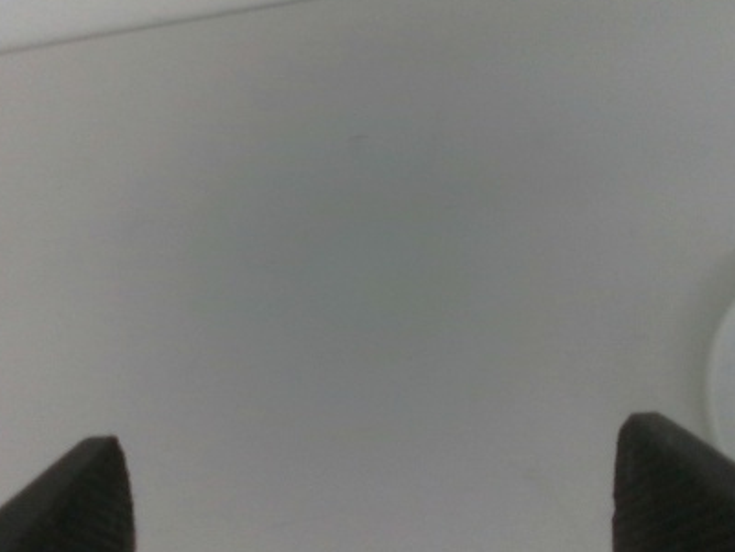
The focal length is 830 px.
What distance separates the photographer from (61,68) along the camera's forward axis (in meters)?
0.57

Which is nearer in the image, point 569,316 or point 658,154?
point 569,316

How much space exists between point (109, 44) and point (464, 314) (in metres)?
0.32

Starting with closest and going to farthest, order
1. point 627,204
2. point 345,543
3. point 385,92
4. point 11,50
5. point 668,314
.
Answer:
point 345,543
point 668,314
point 627,204
point 385,92
point 11,50

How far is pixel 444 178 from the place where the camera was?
0.51 meters

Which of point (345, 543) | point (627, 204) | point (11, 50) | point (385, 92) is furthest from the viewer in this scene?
point (11, 50)

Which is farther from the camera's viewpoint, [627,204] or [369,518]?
[627,204]

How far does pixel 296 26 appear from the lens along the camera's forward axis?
1.874 ft

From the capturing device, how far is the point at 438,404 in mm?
446

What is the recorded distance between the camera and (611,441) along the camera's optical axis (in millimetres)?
432

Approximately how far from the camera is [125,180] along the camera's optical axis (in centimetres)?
52.7

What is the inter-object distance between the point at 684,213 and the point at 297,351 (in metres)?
0.24

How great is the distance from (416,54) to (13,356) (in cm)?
31.5

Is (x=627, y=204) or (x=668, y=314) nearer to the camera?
(x=668, y=314)

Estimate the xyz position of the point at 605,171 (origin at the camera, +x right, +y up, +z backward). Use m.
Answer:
(0.144, 0.063, -0.502)

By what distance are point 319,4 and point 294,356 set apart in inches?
10.24

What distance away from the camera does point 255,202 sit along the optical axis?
20.16 inches

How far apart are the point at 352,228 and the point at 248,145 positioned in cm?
9.3

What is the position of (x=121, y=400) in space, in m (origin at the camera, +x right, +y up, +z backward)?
(-0.137, -0.069, -0.462)

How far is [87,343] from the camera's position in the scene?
47.9 centimetres

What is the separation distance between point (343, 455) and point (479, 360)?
9.0cm

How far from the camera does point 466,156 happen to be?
1.686 feet

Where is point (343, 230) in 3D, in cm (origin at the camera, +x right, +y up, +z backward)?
(-1.4, 2.8, -49.8)
